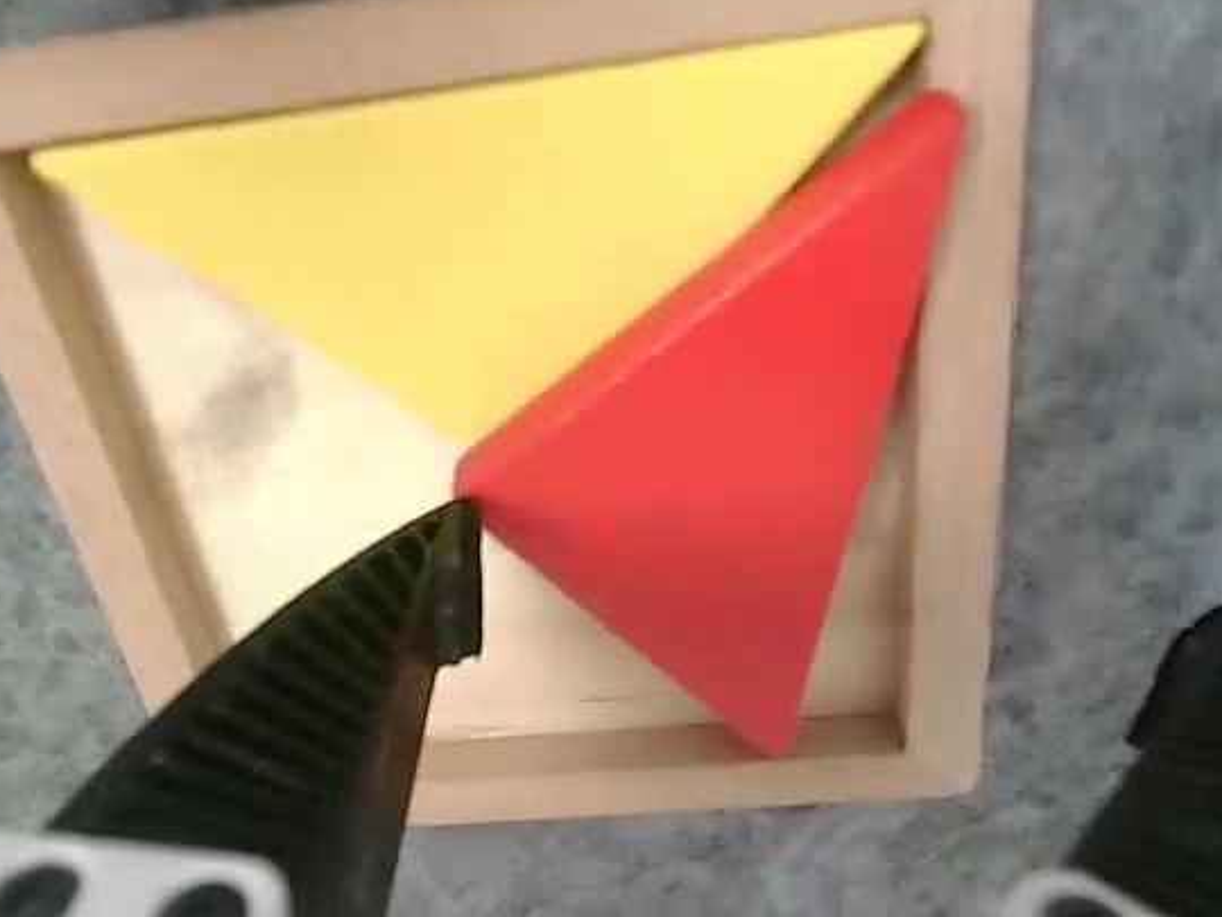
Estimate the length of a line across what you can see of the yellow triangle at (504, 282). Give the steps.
Physical size: about 4.2 cm
Opposite edges: (476, 87), (522, 401)
Size in the image = sqrt((522 - 476)^2 + (401 - 87)^2) = 317 px
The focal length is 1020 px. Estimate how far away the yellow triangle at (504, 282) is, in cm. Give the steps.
Depth = focal length * physical size / size in the image = 1020 * 4.2 / 317 = 13.5 cm
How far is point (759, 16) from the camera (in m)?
0.12
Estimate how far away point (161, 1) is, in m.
0.12
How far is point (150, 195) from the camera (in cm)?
12.6
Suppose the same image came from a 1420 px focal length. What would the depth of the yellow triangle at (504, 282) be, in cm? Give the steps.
Depth = focal length * physical size / size in the image = 1420 * 4.2 / 317 = 18.8 cm
